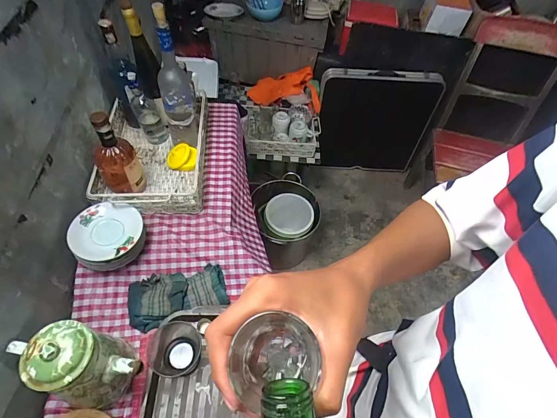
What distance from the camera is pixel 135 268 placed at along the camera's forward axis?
0.74m

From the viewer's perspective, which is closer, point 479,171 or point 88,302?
point 479,171

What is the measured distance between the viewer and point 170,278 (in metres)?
0.73

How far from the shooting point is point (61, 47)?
67.6cm

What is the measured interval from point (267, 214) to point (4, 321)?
3.584 ft

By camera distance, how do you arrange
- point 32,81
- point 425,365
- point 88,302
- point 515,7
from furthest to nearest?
point 515,7 → point 88,302 → point 32,81 → point 425,365

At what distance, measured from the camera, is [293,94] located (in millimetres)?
1602

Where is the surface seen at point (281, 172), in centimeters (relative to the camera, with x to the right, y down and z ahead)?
(1.5, -18.0, 158.3)

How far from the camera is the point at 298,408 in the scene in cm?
15.5

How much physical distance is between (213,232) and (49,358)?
16.06 inches

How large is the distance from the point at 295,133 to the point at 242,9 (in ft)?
1.87

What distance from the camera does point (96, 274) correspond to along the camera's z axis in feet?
2.35

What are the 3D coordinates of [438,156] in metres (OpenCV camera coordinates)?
(0.775, -0.256, 1.539)

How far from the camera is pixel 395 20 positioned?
1700mm

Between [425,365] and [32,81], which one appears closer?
[425,365]

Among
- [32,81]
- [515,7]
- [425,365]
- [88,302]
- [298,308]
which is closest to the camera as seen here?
[298,308]

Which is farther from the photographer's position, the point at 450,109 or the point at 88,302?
the point at 450,109

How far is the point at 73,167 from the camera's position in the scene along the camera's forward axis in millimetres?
721

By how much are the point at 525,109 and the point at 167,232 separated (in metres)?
1.79

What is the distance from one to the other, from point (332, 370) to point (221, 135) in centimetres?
87.3

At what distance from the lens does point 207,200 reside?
2.758ft

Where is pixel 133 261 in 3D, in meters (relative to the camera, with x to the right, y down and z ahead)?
(-0.339, 0.123, 0.742)

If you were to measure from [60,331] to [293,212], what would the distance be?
1.13 meters
